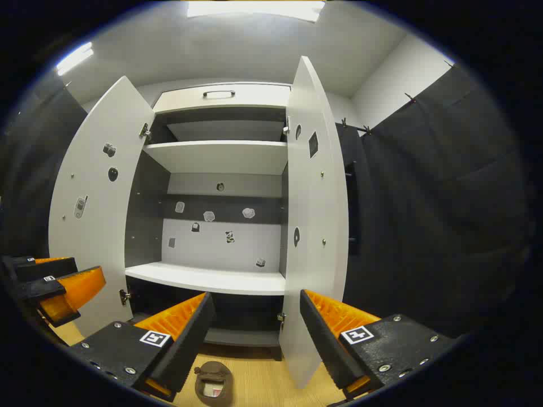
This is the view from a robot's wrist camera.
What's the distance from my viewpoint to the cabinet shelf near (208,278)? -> About 45.3 cm
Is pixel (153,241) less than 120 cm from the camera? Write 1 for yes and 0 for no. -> 1
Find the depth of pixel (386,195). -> About 87.4 cm
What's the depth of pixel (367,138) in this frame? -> About 105.9 cm
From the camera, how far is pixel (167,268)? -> About 49.5 cm
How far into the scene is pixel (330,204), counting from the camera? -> About 19.0 cm
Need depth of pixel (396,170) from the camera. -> About 81.9 cm
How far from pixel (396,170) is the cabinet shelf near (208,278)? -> About 106.3 cm
